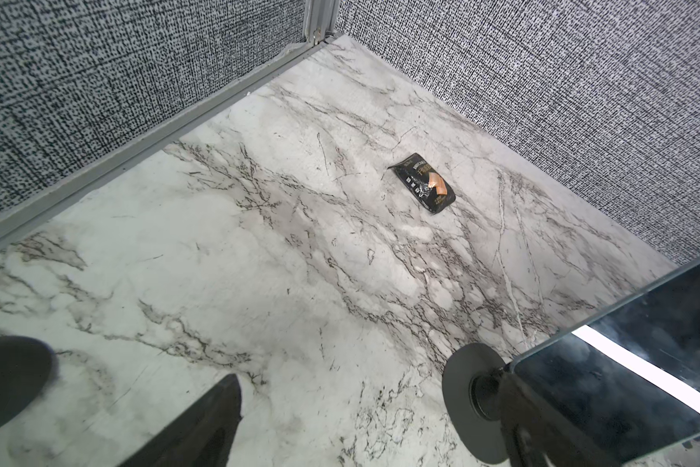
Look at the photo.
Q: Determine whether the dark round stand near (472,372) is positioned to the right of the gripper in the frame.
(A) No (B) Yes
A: (B) Yes
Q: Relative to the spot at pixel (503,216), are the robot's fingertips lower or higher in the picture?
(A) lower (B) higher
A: (A) lower
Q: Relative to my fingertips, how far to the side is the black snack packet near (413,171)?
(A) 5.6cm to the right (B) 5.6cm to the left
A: (A) 5.6cm to the right
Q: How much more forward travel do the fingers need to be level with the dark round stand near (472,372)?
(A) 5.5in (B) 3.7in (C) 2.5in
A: (B) 3.7in
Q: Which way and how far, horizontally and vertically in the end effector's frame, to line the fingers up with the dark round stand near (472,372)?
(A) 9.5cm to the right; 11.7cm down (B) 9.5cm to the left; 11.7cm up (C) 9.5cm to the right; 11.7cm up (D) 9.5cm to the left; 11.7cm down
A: (A) 9.5cm to the right; 11.7cm down
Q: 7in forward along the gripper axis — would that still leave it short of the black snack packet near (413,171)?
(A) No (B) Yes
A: (B) Yes
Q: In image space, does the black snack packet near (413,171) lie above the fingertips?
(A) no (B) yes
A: (B) yes
